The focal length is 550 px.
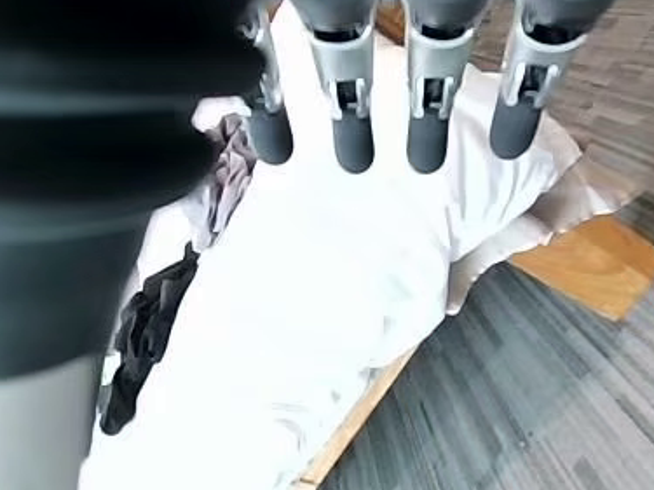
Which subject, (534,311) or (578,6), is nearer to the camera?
(578,6)

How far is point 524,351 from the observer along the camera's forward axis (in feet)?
2.948

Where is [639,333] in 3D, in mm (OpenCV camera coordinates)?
(419, 120, 710)

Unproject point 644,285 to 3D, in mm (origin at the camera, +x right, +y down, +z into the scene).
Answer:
(426, 54, 709)

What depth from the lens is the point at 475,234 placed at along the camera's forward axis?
0.618 meters

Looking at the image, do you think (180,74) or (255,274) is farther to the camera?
(255,274)

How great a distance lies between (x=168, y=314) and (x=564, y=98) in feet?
2.732

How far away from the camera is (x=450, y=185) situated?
0.593m

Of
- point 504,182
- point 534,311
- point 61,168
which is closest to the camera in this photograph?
point 61,168

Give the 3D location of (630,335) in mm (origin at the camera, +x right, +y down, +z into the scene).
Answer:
(413, 124, 721)

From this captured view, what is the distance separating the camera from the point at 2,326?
0.067 metres

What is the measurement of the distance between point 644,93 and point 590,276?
1.188ft

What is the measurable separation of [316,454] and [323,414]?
126 millimetres

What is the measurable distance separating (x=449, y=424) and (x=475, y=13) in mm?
987

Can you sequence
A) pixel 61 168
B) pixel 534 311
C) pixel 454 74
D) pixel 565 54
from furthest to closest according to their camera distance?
pixel 534 311 → pixel 454 74 → pixel 565 54 → pixel 61 168

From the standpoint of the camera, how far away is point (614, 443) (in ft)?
2.247

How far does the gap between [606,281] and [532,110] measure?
0.652m

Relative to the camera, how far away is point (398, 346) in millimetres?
696

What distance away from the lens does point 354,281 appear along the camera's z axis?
0.654m

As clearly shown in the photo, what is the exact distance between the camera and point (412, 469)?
1.059 meters

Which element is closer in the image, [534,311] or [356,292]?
[356,292]

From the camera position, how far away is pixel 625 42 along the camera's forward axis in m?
0.952

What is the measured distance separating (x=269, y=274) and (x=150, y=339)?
0.228 m
